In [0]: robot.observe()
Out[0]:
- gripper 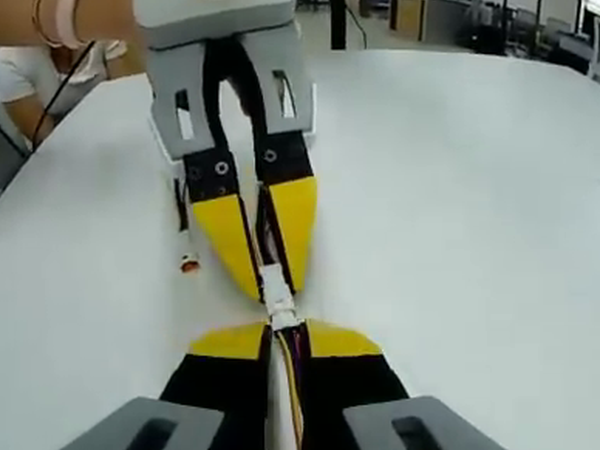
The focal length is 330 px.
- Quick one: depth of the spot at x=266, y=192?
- 142 millimeters
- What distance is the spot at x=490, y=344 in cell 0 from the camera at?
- 130 millimeters
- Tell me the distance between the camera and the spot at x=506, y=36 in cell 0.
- 3448 millimeters
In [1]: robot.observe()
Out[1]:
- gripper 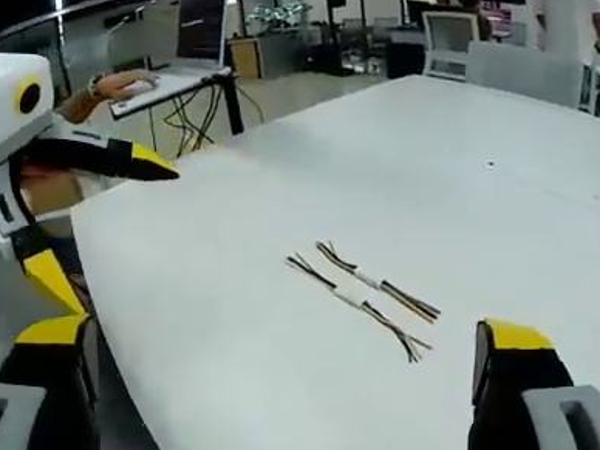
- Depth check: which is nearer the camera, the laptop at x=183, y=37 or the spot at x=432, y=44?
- the laptop at x=183, y=37
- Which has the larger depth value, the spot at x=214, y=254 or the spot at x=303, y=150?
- the spot at x=303, y=150
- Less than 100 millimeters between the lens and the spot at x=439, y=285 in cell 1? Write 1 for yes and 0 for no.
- 0
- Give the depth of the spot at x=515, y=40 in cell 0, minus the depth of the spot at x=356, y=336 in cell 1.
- 3087 millimeters
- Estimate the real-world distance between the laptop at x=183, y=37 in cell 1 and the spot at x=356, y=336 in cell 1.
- 855 millimeters
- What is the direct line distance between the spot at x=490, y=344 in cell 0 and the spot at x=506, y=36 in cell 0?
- 5199 millimeters
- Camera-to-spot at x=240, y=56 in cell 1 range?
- 4544 millimeters
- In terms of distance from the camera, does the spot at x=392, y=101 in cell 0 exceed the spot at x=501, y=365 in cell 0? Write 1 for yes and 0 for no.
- 1
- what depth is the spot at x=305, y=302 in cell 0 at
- 155 millimeters
